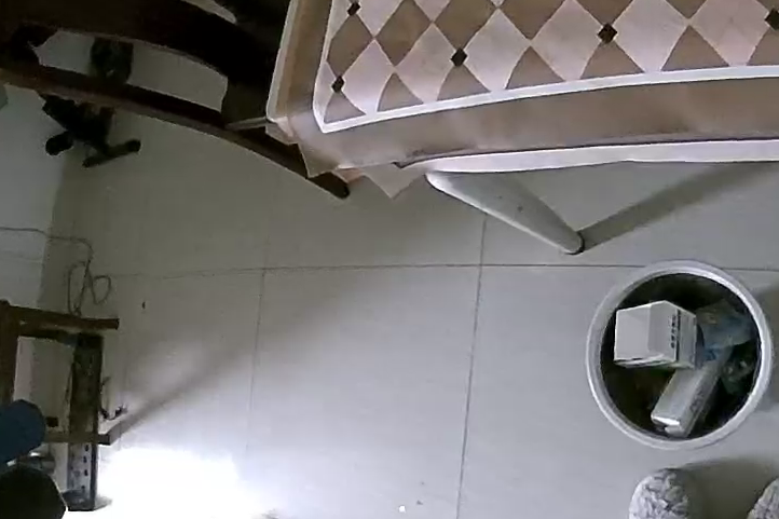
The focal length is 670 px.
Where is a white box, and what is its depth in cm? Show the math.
Position in the image: (655, 335)
Endpoints: (655, 301), (655, 367)
Span in pixels = 367 − 301 = 66 px
True span ≈ 8.6 cm
Distance from the camera = focal length × true span / span in pixels = 670 × 8.6 / 66 = 87.3 cm
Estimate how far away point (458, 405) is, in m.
1.293
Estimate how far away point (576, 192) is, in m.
1.214
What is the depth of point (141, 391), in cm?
180.6
